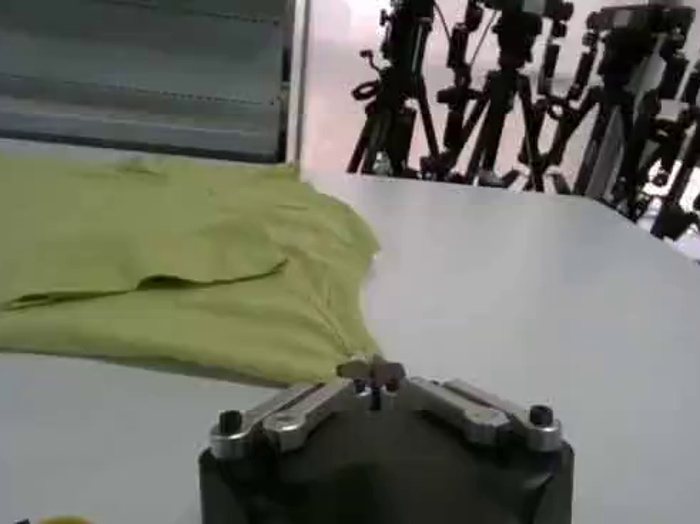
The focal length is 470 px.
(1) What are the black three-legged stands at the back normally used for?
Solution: They are normally used to hold cameras or other equipment steady.
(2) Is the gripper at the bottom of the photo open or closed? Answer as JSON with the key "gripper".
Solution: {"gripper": "closed"}
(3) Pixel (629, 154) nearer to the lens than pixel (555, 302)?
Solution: no
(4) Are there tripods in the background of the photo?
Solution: Yes, there are several black tripods in the background.
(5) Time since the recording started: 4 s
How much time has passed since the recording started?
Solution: 4 seconds have passed since the recording started.
